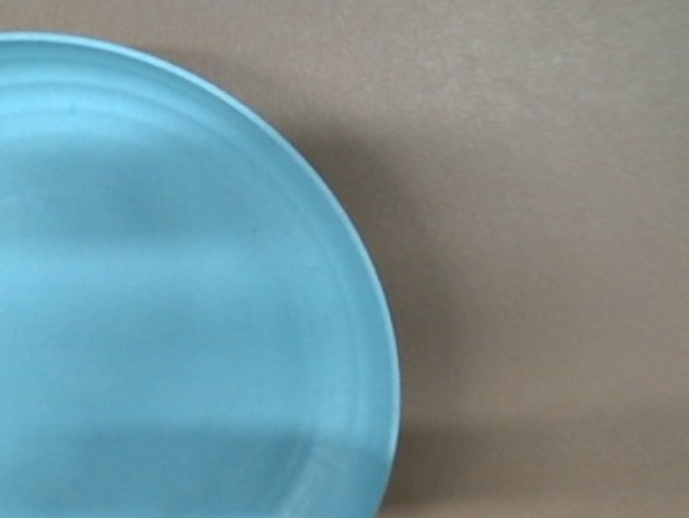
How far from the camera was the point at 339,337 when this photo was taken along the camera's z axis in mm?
224

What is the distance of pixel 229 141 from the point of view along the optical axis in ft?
0.707

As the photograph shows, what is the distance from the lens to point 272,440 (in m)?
0.233

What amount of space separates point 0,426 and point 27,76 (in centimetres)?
11.0

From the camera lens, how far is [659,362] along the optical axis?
0.761 feet

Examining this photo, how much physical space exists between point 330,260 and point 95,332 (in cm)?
7.8

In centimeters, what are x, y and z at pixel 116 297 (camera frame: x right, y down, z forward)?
(-7.1, 1.2, 22.8)

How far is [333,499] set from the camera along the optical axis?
226mm

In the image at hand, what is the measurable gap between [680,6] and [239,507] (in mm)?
197

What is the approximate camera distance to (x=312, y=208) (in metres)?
0.215

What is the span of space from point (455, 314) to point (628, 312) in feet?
0.173

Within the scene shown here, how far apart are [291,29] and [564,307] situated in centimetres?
11.5

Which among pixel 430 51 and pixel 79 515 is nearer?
pixel 430 51

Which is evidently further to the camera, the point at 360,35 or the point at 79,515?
the point at 79,515

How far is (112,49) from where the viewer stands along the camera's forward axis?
0.200 meters

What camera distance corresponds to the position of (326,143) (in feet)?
0.729

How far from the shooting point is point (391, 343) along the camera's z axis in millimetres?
217

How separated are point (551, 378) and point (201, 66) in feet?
0.464

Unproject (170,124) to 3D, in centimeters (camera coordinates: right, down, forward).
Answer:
(-5.0, -3.8, 21.7)

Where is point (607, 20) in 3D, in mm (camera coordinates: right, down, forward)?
(72, -65, 215)
